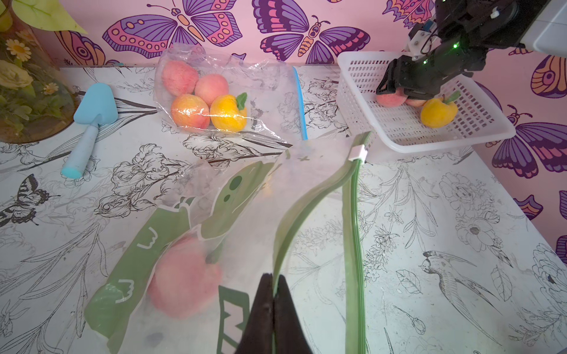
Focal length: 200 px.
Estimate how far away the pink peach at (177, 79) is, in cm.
37.6
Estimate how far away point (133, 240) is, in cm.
29.8
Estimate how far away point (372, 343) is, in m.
0.297
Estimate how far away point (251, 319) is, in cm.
6.8
